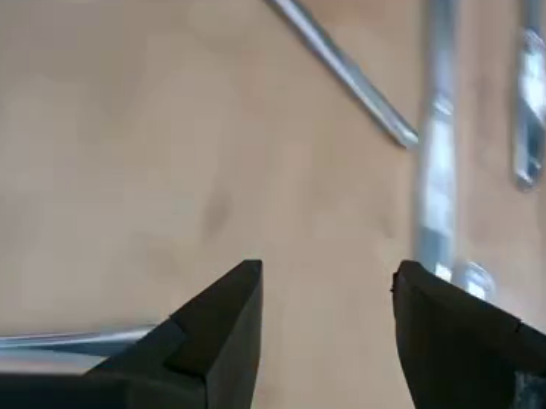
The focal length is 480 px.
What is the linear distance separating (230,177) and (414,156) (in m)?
0.105

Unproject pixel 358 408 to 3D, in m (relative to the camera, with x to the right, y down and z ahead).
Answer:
(0.038, 0.092, 0.215)

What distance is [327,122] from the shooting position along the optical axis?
0.823 ft

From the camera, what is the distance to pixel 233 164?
0.746 ft

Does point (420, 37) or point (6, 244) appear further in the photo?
point (420, 37)

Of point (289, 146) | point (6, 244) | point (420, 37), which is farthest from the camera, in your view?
point (420, 37)

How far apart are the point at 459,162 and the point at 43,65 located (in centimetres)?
22.1

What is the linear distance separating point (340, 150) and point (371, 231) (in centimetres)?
4.5

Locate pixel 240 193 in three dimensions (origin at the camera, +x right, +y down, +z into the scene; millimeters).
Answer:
(-15, -5, 225)

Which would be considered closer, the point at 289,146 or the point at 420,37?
the point at 289,146

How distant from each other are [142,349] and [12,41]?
0.647 feet

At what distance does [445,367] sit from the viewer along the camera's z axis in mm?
75

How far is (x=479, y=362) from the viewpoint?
2.55 inches

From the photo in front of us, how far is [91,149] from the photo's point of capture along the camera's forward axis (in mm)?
208

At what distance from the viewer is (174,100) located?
0.227 m

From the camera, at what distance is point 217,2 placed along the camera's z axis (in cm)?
25.0

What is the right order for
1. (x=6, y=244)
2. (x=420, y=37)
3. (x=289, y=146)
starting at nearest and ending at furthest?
(x=6, y=244), (x=289, y=146), (x=420, y=37)

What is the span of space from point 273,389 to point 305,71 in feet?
0.526

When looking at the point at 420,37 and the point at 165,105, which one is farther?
the point at 420,37

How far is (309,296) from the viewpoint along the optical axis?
222 millimetres

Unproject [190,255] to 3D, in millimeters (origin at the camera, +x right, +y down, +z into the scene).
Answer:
(-36, 22, 210)

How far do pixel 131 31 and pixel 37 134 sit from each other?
6.8 cm

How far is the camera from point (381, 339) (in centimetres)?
22.8
